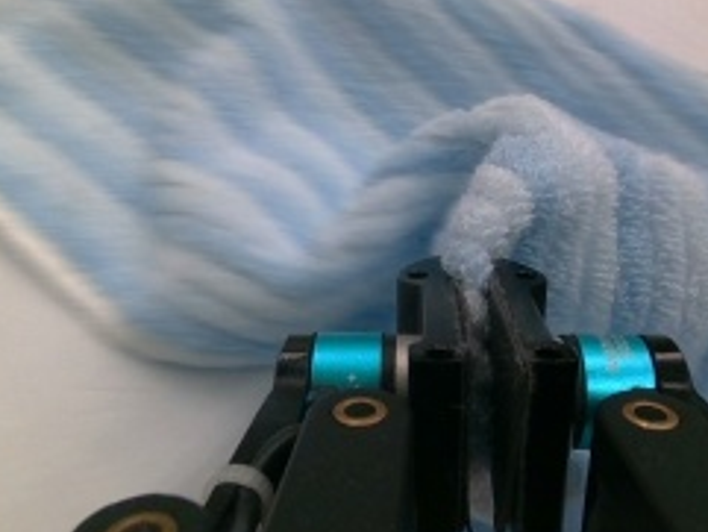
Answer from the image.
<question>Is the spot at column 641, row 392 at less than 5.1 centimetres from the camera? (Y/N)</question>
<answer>N</answer>
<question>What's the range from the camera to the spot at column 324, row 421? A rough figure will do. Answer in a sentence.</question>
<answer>The estimated depth of the spot at column 324, row 421 from the camera is 7 centimetres.</answer>
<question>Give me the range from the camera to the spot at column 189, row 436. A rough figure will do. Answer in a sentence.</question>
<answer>By my estimate, the spot at column 189, row 436 is 13 centimetres from the camera.</answer>
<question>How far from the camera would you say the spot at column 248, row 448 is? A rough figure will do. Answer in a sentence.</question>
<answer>Relative to the camera, the spot at column 248, row 448 sits at a depth of 8 centimetres.</answer>
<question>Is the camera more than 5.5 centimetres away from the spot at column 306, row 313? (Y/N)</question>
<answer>Y</answer>
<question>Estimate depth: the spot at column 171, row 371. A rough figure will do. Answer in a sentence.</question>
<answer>Measured from the camera, the spot at column 171, row 371 is 14 centimetres away.</answer>
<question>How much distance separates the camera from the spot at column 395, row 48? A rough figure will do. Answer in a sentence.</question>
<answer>The camera is separated from the spot at column 395, row 48 by 19 centimetres.</answer>
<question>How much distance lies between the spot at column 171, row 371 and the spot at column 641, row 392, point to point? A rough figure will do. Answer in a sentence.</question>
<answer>The estimated distance from the spot at column 641, row 392 to the spot at column 171, row 371 is 10 centimetres.</answer>
